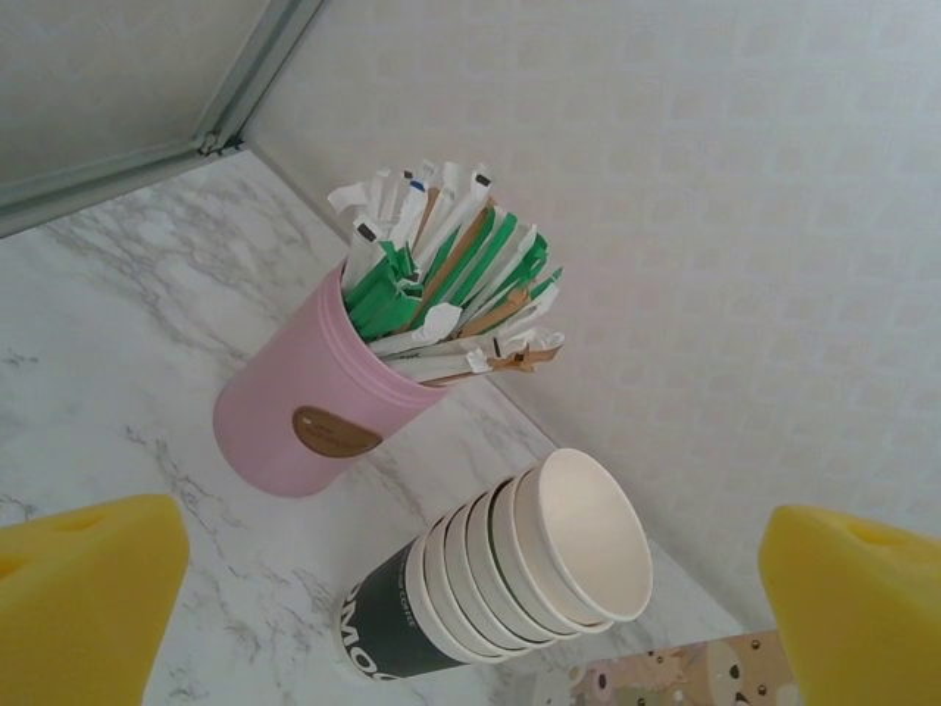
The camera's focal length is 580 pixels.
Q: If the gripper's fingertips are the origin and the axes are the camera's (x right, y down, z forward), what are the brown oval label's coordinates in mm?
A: (-87, 20, 253)
